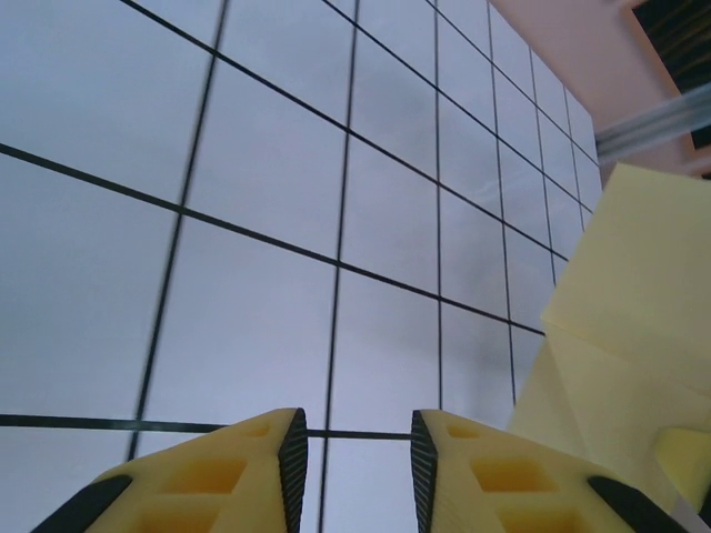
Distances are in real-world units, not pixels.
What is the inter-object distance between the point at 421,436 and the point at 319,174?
0.22 m

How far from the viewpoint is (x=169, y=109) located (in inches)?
8.71

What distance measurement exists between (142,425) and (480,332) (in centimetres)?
26.2

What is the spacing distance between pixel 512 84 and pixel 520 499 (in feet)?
1.81

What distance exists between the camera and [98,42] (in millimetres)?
204

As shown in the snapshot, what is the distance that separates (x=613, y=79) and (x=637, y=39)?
7.0 centimetres

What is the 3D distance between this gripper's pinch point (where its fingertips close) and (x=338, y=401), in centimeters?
16.2

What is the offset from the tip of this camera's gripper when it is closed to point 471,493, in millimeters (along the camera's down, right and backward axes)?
(-3, 15, 33)

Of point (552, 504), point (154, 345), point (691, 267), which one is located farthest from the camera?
point (691, 267)

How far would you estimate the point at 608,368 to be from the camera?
233 millimetres

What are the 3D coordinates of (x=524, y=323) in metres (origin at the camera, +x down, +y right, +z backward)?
(0.051, 0.162, -0.413)

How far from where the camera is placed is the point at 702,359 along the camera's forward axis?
206 mm

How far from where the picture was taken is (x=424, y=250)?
1.100 feet

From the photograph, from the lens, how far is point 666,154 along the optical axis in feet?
2.26

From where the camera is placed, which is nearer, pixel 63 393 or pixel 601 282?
pixel 63 393

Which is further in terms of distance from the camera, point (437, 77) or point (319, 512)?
point (437, 77)

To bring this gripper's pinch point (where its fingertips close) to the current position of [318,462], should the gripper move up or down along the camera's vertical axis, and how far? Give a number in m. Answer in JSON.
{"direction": "down", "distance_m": 0.069}

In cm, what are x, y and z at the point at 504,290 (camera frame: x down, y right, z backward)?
(1.9, 13.9, -40.1)

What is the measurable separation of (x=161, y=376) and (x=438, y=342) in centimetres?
19.6

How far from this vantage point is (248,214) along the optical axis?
0.24 meters

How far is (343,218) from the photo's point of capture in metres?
0.29

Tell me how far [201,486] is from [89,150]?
0.17 metres

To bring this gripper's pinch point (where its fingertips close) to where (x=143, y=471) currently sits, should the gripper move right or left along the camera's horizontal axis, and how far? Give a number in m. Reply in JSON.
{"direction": "left", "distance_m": 0.033}

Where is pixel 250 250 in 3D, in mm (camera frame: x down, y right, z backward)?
(-10, -55, -235)

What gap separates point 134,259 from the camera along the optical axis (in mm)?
194

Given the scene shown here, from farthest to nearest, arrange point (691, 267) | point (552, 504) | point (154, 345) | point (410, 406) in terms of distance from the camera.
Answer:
point (410, 406), point (691, 267), point (154, 345), point (552, 504)

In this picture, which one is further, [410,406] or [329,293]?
[410,406]
